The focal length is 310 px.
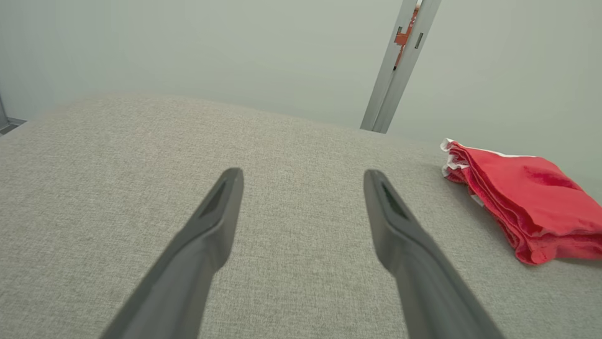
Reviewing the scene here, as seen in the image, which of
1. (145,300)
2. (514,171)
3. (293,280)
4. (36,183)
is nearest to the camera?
(145,300)

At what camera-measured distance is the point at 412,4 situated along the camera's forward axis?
2.131ft

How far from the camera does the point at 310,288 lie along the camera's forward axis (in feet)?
0.722

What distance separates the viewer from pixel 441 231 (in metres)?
0.297

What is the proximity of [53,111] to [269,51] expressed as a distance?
463mm

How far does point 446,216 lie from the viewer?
31.9 cm

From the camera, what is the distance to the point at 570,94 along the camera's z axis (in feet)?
2.463

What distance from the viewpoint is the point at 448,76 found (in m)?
0.734

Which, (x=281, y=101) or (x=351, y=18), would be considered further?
(x=281, y=101)

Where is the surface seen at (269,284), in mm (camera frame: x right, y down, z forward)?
(-22, 81, 216)

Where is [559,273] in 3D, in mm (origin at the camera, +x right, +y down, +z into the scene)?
(243, 99, 284)

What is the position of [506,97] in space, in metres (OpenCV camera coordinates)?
(0.515, -0.180, 0.759)

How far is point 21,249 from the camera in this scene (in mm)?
198

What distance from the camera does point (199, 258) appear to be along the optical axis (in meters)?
0.073

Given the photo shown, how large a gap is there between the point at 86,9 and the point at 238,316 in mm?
798

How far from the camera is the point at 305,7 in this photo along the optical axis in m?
0.656

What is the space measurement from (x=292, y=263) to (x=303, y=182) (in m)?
0.103

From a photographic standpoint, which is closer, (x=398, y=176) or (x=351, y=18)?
(x=398, y=176)

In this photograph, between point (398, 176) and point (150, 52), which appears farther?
point (150, 52)

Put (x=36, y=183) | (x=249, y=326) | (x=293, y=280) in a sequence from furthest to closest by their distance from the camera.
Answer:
(x=36, y=183) → (x=293, y=280) → (x=249, y=326)

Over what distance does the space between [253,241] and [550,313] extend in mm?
249

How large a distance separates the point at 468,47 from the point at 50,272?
827 millimetres

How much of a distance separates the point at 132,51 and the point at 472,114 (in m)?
0.869
